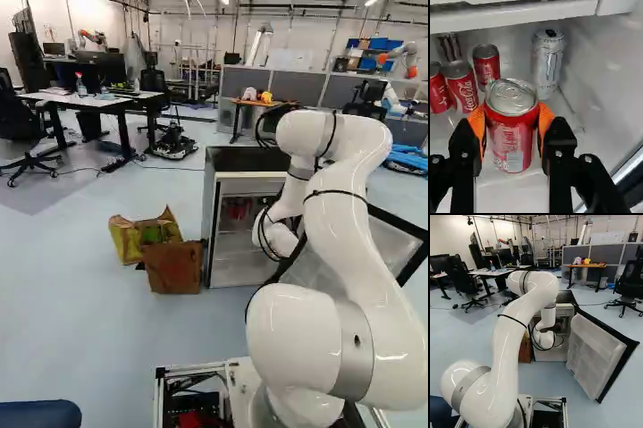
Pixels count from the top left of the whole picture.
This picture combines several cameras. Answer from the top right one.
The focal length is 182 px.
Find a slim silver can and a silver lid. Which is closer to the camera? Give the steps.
Slim silver can: pixel (549, 61), depth ≈ 33.9 cm
Silver lid: pixel (512, 96), depth ≈ 17.5 cm
Comparison: 17.5 < 33.9
Answer: silver lid
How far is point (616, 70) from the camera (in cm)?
24.1
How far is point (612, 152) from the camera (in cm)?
28.2
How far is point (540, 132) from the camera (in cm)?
15.2
